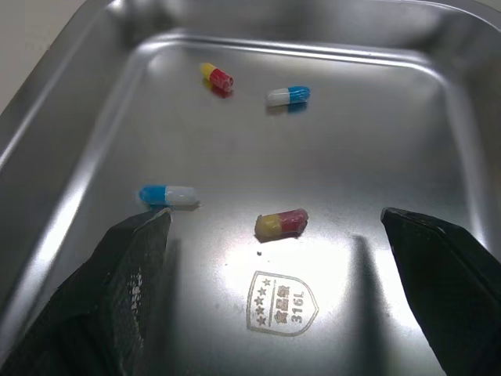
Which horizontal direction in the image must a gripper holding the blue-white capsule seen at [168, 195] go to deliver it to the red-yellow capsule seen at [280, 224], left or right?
right

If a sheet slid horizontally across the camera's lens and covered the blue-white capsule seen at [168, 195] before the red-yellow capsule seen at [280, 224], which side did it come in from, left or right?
left

